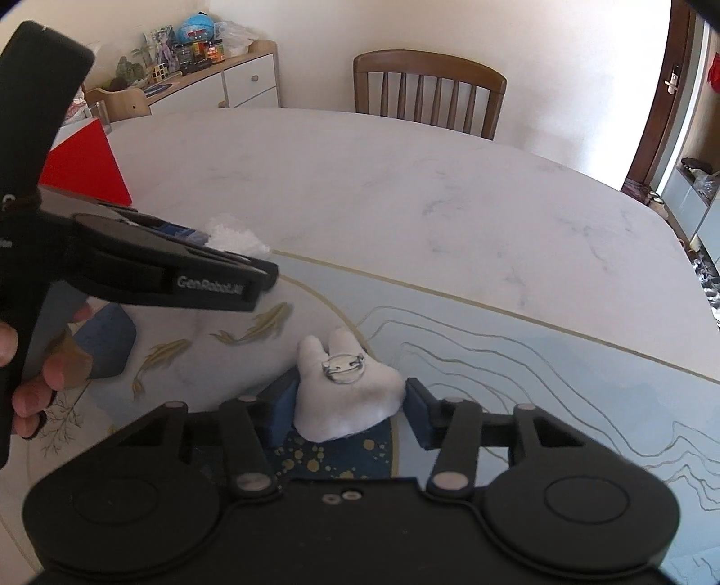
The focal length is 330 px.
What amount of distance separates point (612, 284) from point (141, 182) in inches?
19.70

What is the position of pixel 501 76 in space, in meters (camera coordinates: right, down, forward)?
(0.406, -0.627, 0.688)

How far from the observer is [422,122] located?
92.2 cm

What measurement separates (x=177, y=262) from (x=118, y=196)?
26.2cm

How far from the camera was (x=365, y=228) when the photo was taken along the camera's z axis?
251 mm

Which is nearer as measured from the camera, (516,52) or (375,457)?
(375,457)

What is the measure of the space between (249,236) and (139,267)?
12.7 centimetres

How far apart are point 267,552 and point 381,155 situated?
1.163 ft

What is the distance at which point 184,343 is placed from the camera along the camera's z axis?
18.7 centimetres

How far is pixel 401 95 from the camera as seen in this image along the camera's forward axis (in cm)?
87.3

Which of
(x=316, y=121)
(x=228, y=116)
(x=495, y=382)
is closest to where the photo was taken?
(x=495, y=382)

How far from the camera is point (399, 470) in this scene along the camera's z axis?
14.3 centimetres

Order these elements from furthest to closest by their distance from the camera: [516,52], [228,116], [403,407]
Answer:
[516,52] > [228,116] > [403,407]

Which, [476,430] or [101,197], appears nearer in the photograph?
[476,430]

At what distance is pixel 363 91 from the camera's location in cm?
86.0

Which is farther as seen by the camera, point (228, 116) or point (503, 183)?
point (228, 116)

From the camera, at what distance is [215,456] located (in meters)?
0.14

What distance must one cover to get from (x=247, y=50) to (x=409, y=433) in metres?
1.22

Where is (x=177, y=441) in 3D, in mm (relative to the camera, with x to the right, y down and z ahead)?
(-41, 32, 67)

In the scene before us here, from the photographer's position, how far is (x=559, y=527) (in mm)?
39

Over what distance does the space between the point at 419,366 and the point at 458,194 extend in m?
0.18

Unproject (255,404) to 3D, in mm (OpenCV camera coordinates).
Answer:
(-29, 30, 96)

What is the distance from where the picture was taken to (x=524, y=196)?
28.7 cm
